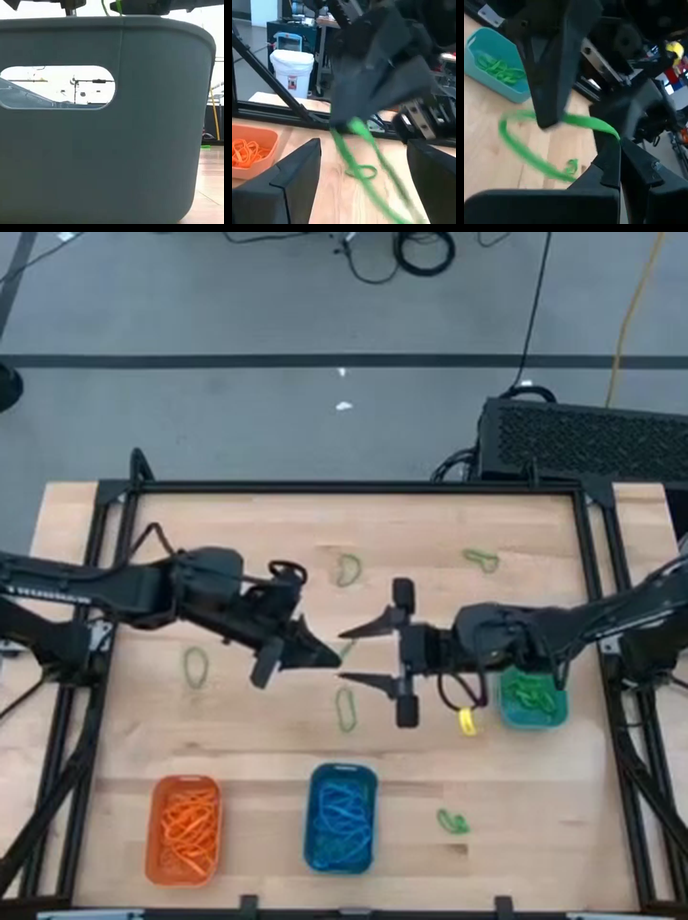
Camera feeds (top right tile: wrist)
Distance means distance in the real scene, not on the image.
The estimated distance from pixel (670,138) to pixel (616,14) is 3790 millimeters.
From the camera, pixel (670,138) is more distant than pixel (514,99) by 3060 millimeters.
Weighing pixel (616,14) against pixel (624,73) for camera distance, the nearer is pixel (616,14).
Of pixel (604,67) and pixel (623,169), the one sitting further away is pixel (604,67).
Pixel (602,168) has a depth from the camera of 69 millimeters.
